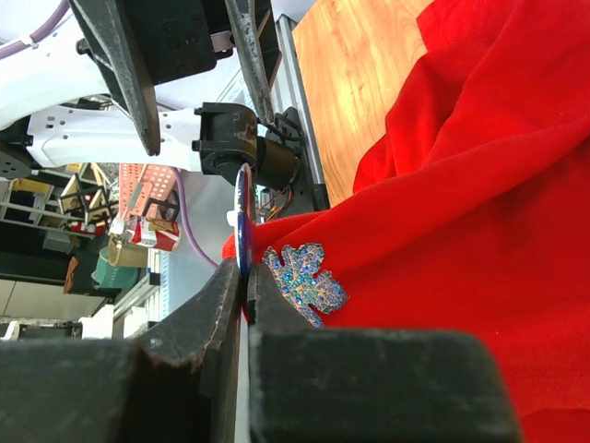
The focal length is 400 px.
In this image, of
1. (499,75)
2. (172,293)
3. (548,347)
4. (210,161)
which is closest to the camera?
(548,347)

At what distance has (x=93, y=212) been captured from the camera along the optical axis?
3168mm

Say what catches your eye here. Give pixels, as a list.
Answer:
- sparkly blue leaf-shaped brooch (304, 282)

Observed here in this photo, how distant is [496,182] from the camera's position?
246mm

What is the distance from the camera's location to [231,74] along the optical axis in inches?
30.49

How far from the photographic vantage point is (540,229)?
0.275 metres

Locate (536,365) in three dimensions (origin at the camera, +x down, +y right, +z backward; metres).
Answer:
(0.084, 0.141, -0.243)

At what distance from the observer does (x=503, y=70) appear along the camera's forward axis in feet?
0.959

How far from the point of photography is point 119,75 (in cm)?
15.2

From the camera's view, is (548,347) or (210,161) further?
(210,161)

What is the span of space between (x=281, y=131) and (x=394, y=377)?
56.0cm

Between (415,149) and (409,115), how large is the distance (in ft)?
0.103

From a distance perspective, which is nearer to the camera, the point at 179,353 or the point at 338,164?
the point at 179,353

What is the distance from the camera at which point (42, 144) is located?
0.417 metres

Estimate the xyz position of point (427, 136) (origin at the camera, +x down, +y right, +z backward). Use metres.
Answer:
(-0.075, 0.115, -0.355)

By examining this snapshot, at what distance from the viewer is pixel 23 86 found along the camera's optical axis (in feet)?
1.099

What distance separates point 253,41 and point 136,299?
2.881 ft

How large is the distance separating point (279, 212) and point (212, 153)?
0.143m
